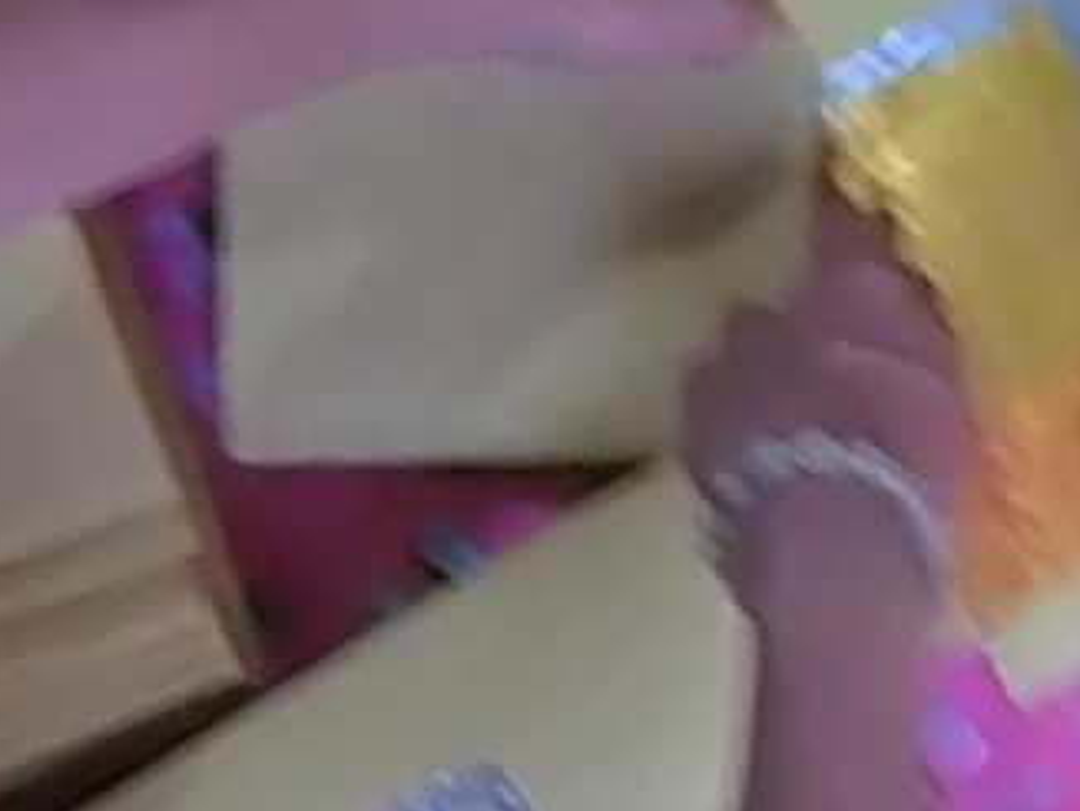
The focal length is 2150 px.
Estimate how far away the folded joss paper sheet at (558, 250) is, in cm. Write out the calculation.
Opposite edges: (219, 296), (805, 238)
Physical size ≈ 16.1 cm
Size in pixels = √((805 − 219)² + (296 − 238)²) = 589 px
Distance from the camera = focal length × physical size / size in pixels = 2150 × 16.1 / 589 = 58.8 cm
